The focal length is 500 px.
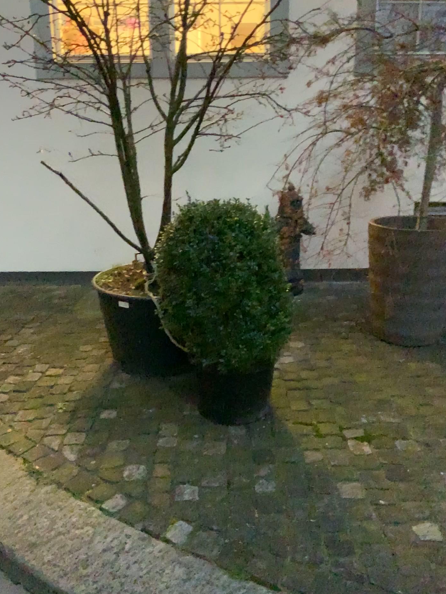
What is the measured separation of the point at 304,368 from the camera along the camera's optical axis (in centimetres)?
291

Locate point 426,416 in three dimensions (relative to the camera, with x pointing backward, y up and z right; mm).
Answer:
(-2407, -569, 967)

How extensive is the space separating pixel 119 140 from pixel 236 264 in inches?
32.3

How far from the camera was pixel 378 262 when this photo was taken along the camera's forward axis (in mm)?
2912

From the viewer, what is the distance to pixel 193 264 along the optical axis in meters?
2.05

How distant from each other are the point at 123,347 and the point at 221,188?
2021 mm

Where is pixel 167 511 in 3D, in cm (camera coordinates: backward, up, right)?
(-181, -77, -20)

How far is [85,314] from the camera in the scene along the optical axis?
3.78 meters

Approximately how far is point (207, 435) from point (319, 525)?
67 cm

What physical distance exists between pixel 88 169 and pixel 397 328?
9.30 feet

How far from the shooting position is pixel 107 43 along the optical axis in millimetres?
1962

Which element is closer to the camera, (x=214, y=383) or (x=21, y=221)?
(x=214, y=383)

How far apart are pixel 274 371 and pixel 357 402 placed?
52cm

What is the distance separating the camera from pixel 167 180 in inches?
96.4

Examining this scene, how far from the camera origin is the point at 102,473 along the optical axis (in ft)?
6.59

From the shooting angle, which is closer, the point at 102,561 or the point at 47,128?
the point at 102,561

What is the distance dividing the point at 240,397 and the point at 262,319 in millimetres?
410

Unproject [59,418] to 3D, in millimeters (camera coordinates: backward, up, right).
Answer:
(-2395, -579, -774)

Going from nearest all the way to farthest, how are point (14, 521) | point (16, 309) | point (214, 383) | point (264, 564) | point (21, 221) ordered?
point (264, 564) → point (14, 521) → point (214, 383) → point (16, 309) → point (21, 221)

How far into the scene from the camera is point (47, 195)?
439cm

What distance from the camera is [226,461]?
208 cm

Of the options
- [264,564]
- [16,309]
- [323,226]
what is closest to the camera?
[264,564]

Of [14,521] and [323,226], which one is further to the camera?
[323,226]
